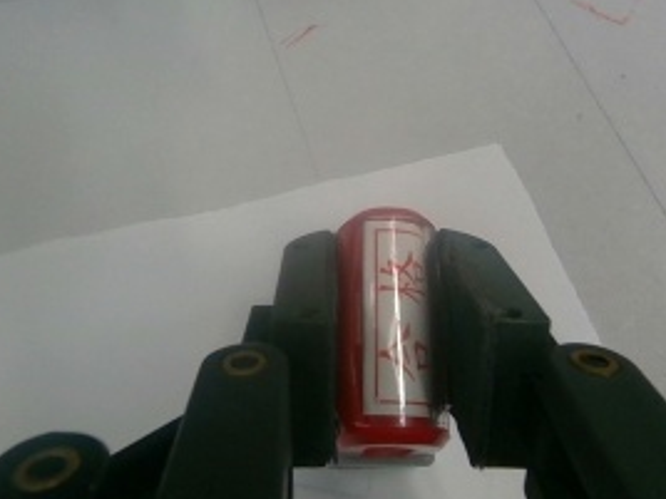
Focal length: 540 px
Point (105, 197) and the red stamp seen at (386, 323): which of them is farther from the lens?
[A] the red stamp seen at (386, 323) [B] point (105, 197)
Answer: [B] point (105, 197)
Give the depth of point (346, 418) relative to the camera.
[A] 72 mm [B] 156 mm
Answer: [A] 72 mm
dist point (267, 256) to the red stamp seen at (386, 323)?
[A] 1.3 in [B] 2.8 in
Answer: [B] 2.8 in
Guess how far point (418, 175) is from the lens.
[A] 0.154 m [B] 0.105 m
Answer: [A] 0.154 m
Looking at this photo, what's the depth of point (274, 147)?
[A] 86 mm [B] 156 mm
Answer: [B] 156 mm
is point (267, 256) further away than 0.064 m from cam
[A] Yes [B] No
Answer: [A] Yes
